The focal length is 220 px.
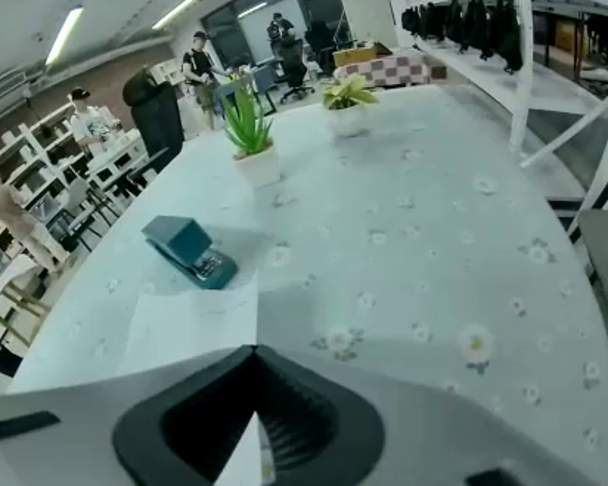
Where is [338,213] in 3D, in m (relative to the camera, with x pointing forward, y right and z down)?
(0.207, 0.032, -0.027)

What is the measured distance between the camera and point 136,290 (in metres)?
0.202

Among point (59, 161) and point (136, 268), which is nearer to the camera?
point (136, 268)

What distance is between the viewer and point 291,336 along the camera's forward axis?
0.461 feet

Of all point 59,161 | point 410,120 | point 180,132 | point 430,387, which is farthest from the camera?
point 59,161

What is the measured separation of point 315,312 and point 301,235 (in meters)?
0.074

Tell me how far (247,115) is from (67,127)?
4.567 m

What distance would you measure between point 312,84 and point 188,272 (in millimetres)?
4891

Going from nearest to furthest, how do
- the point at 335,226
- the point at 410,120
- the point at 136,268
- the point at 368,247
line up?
the point at 368,247 < the point at 335,226 < the point at 136,268 < the point at 410,120

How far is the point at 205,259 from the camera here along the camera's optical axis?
7.36 inches

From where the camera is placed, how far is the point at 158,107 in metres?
0.938

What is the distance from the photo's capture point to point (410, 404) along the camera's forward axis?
10.1 cm

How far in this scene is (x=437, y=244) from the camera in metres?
0.162

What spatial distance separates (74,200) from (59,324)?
2.749m

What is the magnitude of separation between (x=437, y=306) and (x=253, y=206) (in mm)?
202

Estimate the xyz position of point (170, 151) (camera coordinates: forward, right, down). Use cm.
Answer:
(90.2, -63.6, -45.4)

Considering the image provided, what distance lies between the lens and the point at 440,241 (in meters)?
0.163

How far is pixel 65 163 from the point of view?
2.154 meters

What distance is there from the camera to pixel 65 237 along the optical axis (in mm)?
2101

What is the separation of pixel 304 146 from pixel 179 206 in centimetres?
21.6

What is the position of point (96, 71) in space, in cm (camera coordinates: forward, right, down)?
(236.3, -374.2, -333.2)

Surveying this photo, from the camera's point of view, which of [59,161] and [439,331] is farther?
[59,161]
